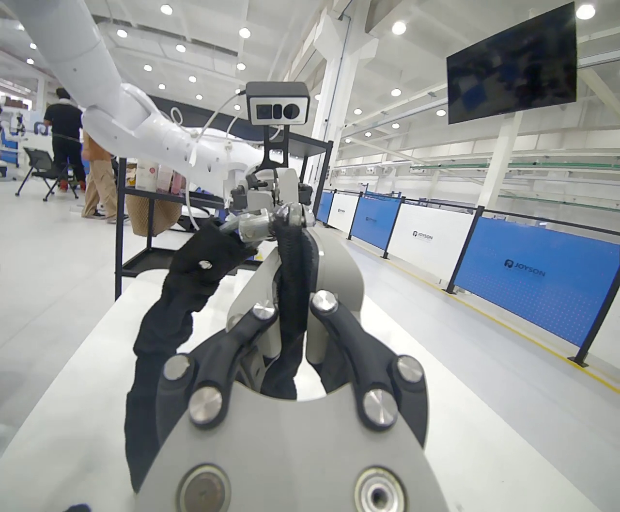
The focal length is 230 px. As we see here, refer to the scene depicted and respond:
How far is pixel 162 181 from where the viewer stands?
1014 mm

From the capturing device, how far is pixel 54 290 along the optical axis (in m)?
1.437

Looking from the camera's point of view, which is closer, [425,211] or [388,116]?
[425,211]

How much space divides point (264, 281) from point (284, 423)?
2.19 inches

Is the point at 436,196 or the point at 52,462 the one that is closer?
the point at 52,462

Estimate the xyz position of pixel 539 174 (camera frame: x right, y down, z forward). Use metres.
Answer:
(3.925, -1.229, 3.363)

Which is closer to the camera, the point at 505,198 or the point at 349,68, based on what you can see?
the point at 349,68

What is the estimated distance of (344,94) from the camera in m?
2.833

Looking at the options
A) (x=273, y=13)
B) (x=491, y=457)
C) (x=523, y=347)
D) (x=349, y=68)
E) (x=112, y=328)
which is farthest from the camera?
(x=273, y=13)

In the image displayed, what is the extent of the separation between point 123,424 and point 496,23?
440.9cm

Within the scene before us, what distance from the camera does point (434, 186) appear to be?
4.572m

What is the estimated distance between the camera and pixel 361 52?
8.960 feet

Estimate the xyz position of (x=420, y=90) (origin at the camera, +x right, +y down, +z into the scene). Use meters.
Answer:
(2.214, -2.846, 3.914)

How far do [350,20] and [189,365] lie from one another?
12.544 ft

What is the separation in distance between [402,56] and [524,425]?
176.44 inches

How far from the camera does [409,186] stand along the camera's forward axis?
4.959 meters

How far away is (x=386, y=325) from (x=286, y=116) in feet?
1.593

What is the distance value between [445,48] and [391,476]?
4.587 meters

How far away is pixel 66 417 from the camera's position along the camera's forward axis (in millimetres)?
214

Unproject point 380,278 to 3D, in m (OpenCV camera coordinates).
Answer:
(1.103, 0.369, 3.047)

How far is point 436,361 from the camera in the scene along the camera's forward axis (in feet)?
1.442

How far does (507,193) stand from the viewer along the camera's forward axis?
140.18 inches

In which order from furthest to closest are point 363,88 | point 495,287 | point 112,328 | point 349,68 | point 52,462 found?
point 363,88
point 349,68
point 495,287
point 112,328
point 52,462
